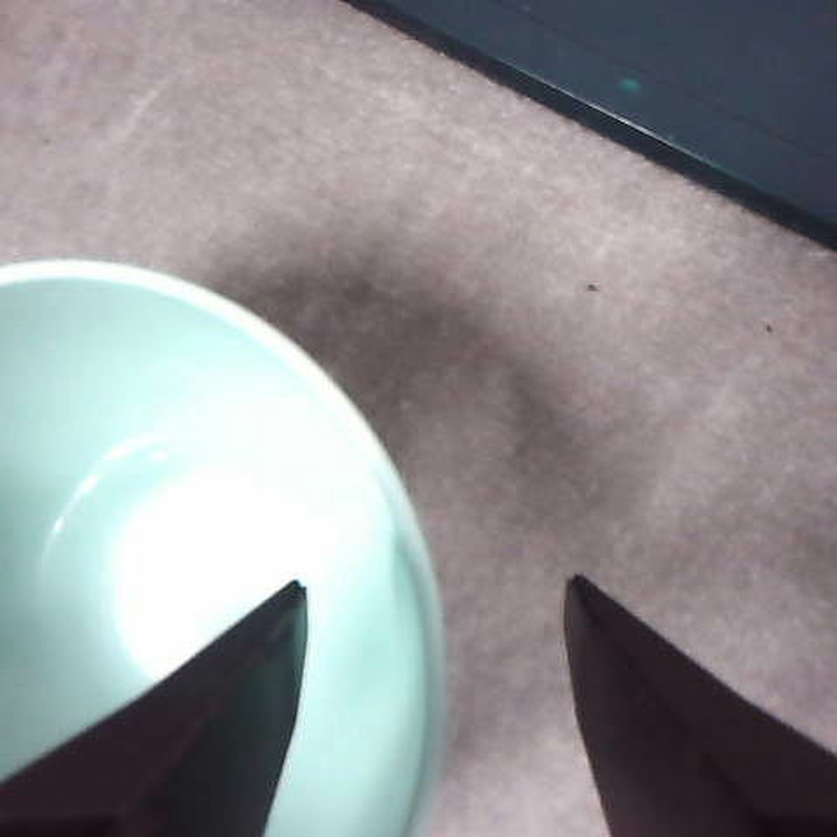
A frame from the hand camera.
Operator check: the teal bowl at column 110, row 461 left or right of TCP? Left
How much further along its pointing direction must the tool tip go to reach the level of the teal bowl, in cm? 4.4 centimetres
How much up or down, in end-effector terms, separates the jaws' aim from the teal bowl, in cm? Up: 0.5 centimetres
